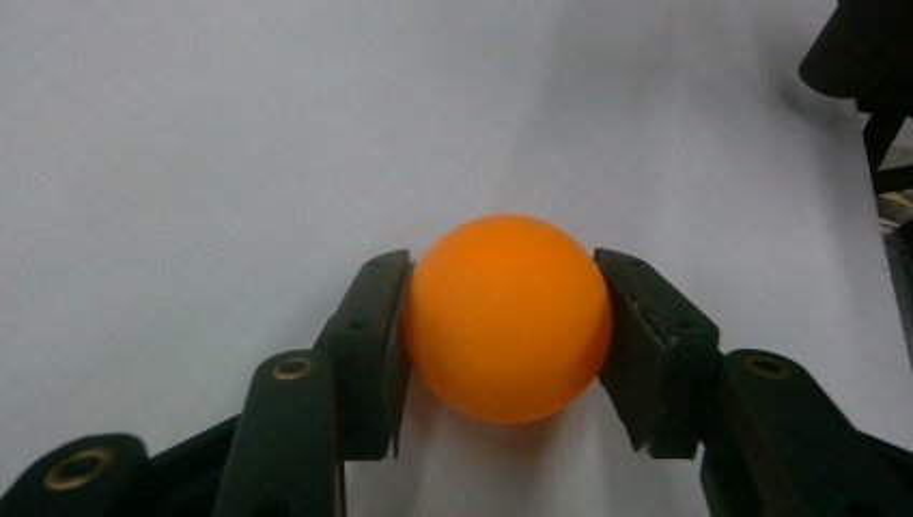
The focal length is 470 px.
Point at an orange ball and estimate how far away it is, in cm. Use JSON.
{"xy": [509, 306], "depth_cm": 6.9}
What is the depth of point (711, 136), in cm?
16.3
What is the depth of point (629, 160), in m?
0.15
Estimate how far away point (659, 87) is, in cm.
17.4
